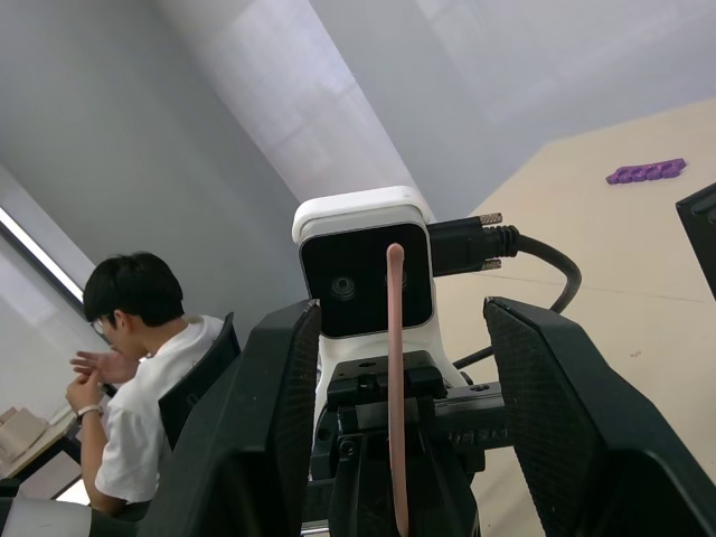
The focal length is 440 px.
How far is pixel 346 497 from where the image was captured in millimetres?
110

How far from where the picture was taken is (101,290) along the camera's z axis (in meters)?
1.082

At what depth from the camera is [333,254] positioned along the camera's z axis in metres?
0.140

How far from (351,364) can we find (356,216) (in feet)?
0.169

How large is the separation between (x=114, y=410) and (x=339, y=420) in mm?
1075

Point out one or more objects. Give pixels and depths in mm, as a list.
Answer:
- seated person (134, 379): 1062 mm

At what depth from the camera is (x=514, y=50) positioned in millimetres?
931

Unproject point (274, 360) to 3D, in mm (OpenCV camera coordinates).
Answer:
(-13, 15, 69)

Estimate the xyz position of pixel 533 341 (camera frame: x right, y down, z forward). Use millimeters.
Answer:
(30, 13, 76)

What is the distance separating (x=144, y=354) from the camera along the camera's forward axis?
1.145 metres

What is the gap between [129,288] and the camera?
42.70 inches

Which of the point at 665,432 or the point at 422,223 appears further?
the point at 422,223

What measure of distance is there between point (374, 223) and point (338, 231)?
11mm

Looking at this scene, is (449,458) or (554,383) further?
(449,458)

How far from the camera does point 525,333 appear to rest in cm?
7.9

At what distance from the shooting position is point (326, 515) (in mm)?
122

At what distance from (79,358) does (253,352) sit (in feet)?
4.290

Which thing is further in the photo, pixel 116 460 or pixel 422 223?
pixel 116 460
